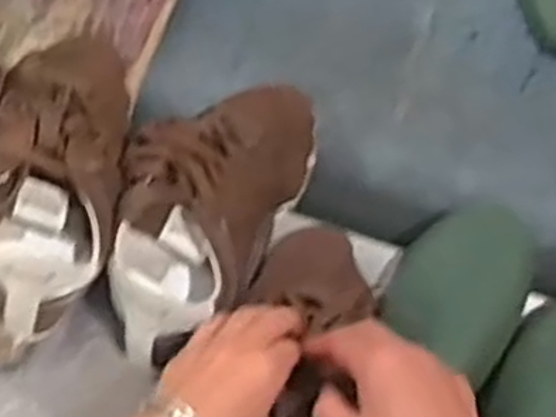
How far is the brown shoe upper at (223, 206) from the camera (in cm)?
68.4
